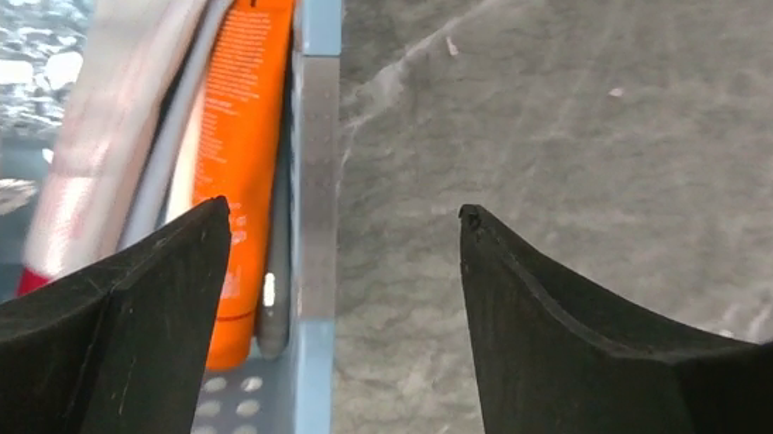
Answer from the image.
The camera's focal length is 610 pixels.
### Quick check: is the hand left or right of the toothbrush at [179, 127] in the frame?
right

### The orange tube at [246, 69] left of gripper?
Yes.

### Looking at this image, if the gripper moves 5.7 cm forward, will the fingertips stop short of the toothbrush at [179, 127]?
Yes.

